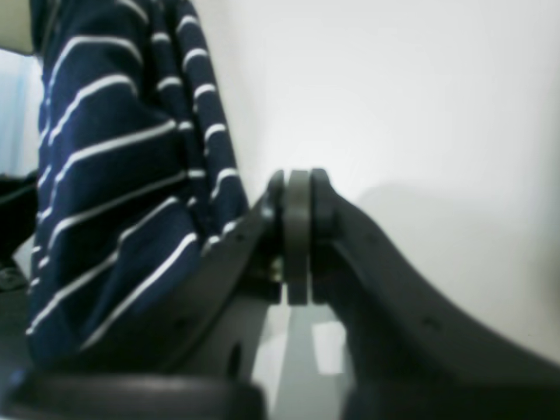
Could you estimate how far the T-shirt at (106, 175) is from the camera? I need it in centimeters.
It's about 16.6 centimeters away.

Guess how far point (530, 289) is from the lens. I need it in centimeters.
It's roughly 8.8 centimeters from the lens.

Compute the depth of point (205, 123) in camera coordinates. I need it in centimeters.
About 18.8 centimeters.

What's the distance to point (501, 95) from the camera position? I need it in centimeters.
9.4 centimeters, roughly.

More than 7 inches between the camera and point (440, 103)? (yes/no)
no

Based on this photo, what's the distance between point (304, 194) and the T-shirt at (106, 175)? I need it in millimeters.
It comes to 117 millimeters.

